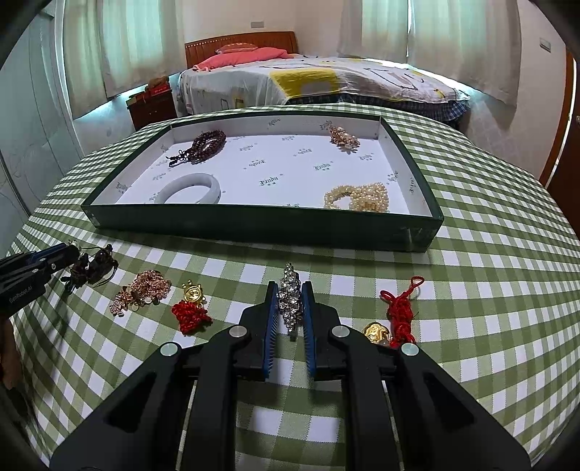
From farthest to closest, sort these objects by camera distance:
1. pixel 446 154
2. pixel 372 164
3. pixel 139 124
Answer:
pixel 139 124, pixel 446 154, pixel 372 164

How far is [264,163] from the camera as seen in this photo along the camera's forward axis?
0.237m

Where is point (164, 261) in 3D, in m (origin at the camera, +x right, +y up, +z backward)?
(-0.096, -0.021, -0.150)

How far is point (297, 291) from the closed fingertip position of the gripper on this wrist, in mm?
6

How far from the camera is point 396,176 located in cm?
20.6

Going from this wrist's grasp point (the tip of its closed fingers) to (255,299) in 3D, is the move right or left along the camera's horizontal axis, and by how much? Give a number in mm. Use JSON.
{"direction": "left", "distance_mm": 22}

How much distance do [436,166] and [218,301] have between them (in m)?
0.288

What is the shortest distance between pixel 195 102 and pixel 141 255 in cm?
154.5

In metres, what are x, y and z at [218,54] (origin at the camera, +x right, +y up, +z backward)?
(-0.711, 1.760, -1.586)

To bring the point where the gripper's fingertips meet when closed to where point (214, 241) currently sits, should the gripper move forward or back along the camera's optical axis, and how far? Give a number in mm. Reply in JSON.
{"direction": "forward", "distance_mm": 34}

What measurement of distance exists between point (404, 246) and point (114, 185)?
30.8 centimetres

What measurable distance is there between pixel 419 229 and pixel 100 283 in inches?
9.70

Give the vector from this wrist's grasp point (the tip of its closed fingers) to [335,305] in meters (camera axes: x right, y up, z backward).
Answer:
(0.025, -0.005, 0.005)

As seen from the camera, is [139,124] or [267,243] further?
[139,124]

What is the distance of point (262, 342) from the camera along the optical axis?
7.1cm

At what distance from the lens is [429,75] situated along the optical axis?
1.050 metres

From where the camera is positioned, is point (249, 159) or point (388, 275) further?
point (249, 159)

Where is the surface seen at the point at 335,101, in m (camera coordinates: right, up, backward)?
(0.139, 0.406, -0.588)

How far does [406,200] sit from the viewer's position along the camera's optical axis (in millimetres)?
179

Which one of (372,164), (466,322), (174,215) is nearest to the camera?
(466,322)

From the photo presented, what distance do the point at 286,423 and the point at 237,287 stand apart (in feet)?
0.284

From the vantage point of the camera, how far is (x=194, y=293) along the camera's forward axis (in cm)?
12.6

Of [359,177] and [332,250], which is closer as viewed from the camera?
[332,250]

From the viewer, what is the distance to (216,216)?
141mm

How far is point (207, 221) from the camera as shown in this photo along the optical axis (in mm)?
147

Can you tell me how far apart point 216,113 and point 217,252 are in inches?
16.32

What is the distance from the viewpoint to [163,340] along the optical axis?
10.8cm
